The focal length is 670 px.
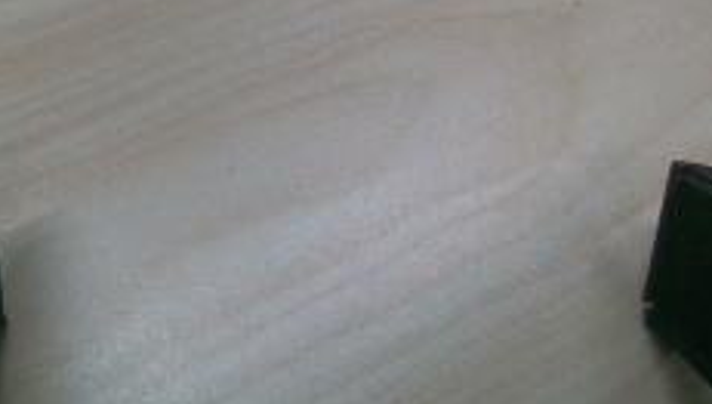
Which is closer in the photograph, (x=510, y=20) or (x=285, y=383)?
(x=285, y=383)

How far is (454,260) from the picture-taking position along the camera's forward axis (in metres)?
0.106

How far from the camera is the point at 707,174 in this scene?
8.4 centimetres

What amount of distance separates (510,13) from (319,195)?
0.167 ft

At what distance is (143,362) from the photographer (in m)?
0.094

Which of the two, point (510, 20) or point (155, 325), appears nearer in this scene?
point (155, 325)

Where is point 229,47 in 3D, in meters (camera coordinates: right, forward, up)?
(-0.022, 0.115, 0.027)

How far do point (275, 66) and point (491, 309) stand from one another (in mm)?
52

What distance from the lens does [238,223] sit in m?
0.104

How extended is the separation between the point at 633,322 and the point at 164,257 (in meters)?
0.070

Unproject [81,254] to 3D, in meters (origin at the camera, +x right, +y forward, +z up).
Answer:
(-0.042, 0.098, -0.008)

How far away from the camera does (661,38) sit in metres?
0.127

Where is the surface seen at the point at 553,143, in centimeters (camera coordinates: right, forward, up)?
(3.2, 11.6, 1.0)

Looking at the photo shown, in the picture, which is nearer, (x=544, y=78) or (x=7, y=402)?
(x=7, y=402)

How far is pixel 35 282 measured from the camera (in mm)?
96

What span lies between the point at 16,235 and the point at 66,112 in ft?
0.073

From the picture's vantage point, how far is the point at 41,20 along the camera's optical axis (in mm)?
112

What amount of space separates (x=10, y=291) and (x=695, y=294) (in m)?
0.090

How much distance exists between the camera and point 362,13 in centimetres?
12.1

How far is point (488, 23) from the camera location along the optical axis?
0.124 meters

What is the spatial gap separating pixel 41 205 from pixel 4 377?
0.086 feet
